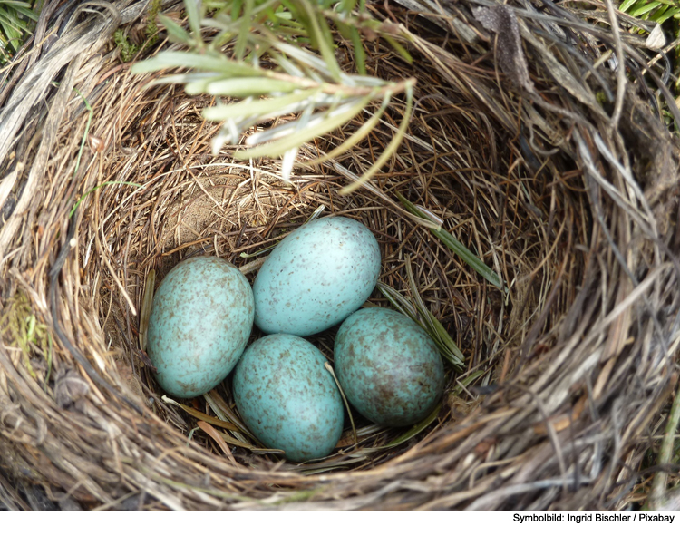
the dead leaf fragment distance from lens - 13.3cm
farther one between the green leaf near (303, 135) and the turquoise blue egg near (199, 326) - The turquoise blue egg
measured depth of the spot at pixel (34, 199) - 13.4cm
measured depth of the spot at pixel (367, 197) - 17.0cm
